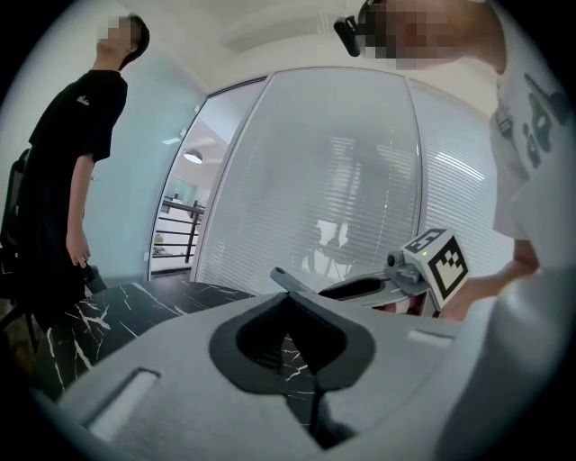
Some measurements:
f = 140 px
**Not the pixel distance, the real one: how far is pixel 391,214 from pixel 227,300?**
roughly 31.1 inches

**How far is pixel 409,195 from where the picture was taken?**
Roughly 19.3 inches.

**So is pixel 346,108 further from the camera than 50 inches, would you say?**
No.

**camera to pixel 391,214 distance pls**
20.2 inches from the camera.

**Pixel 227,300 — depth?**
Its depth is about 19.6 inches.

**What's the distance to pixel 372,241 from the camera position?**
I'd estimate 20.8 inches.

